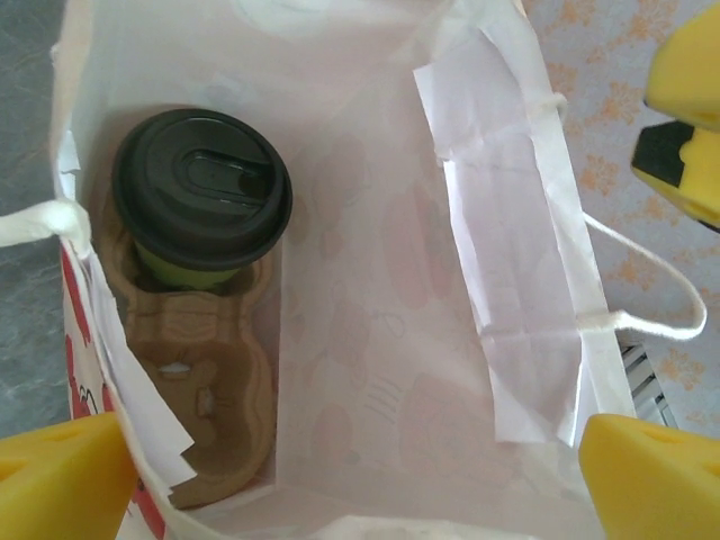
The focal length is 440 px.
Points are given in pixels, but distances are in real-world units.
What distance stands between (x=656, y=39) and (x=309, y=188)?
0.51 m

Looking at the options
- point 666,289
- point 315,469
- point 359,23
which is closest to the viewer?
point 359,23

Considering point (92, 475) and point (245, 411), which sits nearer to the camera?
point (92, 475)

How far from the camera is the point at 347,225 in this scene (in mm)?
240

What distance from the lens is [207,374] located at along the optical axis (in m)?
0.29

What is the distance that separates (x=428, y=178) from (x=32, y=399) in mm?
263

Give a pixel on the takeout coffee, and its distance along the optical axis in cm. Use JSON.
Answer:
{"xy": [203, 186], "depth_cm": 21.3}

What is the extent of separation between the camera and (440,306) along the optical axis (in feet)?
0.62

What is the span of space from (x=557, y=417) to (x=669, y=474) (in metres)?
0.07

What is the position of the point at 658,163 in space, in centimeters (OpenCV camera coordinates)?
(10.1, -3.6, 14.6)

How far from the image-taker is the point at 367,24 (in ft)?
0.62

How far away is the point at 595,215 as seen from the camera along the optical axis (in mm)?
625

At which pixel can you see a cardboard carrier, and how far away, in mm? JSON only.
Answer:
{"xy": [197, 383], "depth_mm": 285}

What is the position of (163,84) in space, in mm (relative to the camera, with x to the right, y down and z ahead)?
(-93, -91, 215)

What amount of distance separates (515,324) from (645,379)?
0.57m

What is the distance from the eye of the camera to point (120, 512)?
87 millimetres

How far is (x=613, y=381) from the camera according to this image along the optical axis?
0.442ft

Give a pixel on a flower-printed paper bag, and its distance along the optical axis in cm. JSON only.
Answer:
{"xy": [371, 281], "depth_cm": 22.3}

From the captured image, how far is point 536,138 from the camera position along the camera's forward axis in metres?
0.15

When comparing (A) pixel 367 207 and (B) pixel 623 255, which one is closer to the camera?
(A) pixel 367 207
